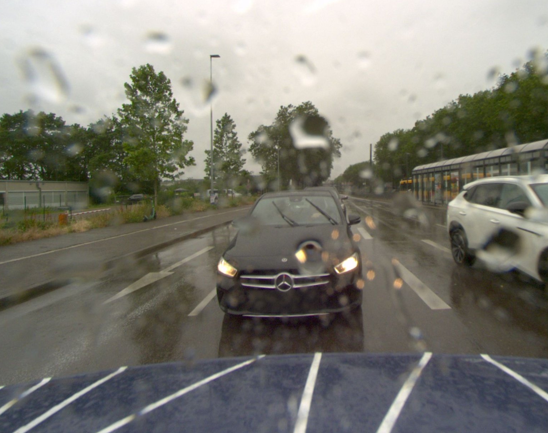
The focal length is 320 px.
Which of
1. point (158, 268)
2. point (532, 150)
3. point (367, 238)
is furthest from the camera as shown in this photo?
point (532, 150)

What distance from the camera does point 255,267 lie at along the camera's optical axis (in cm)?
376

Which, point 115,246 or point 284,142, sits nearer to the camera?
point 115,246

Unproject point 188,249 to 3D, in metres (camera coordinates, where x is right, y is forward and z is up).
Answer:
(-2.45, 10.34, -0.96)

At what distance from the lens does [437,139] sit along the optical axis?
56.6 meters

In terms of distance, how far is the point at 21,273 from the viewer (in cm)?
748

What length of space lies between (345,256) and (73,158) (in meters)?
67.8

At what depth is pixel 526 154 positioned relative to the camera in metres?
11.4

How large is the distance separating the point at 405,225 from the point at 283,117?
48522 mm

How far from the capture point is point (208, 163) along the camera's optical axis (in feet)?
104

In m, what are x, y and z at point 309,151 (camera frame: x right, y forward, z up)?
(6.47, 54.70, 11.21)

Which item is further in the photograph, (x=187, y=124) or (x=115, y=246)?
(x=187, y=124)

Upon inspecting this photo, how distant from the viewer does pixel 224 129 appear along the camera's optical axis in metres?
31.4

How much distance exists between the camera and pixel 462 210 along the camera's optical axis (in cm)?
561

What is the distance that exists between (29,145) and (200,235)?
62251mm

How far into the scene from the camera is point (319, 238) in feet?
14.5

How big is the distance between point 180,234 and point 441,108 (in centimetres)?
6239

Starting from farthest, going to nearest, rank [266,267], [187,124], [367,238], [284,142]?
[284,142] → [187,124] → [367,238] → [266,267]

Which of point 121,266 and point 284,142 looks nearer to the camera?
point 121,266

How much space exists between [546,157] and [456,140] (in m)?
49.1

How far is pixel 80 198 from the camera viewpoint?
58.5m

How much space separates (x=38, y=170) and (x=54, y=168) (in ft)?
22.3

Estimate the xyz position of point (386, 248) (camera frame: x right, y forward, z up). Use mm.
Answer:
(3040, 8393, -863)
